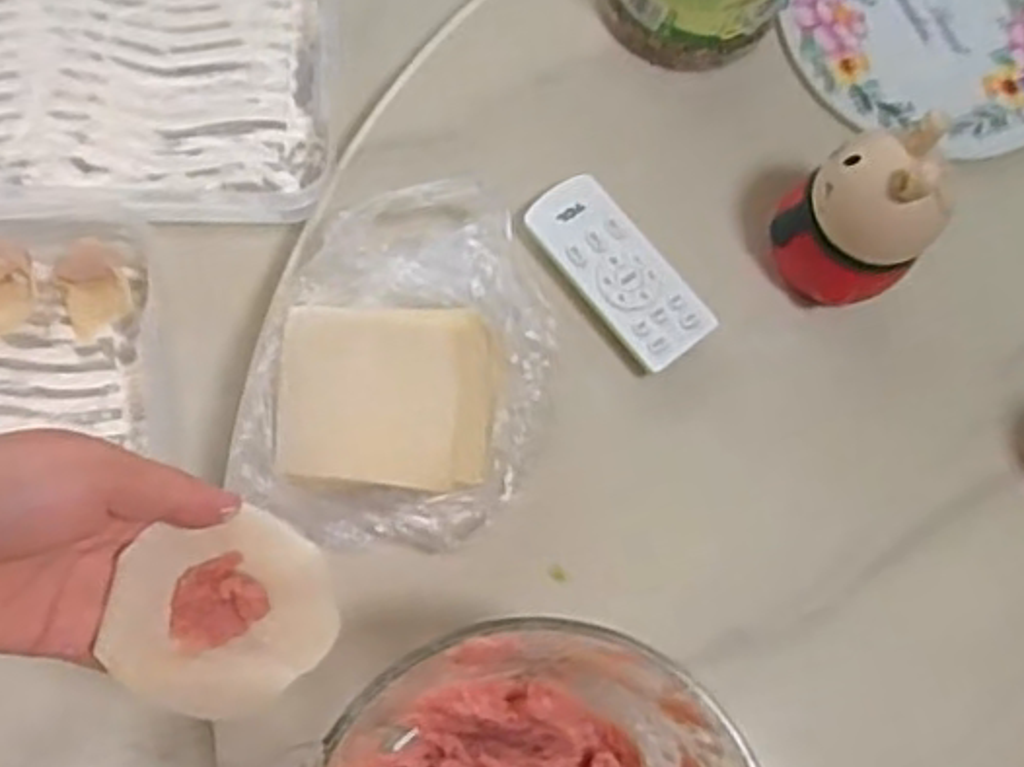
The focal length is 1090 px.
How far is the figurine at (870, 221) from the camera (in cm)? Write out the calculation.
Endpoints: (779, 281), (946, 126)
Actual size ≈ 11.3 cm
Apparent size = √((946 - 779)² + (281 - 126)²) = 228 px
Depth = focal length × actual size / apparent size = 1090 × 11.3 / 228 = 54.0 cm
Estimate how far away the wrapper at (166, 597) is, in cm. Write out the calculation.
Endpoints: (97, 631), (340, 630)
Actual size ≈ 8.6 cm
Apparent size = √((340 - 97)² + (631 - 630)²) = 243 px
Depth = focal length × actual size / apparent size = 1090 × 8.6 / 243 = 38.6 cm
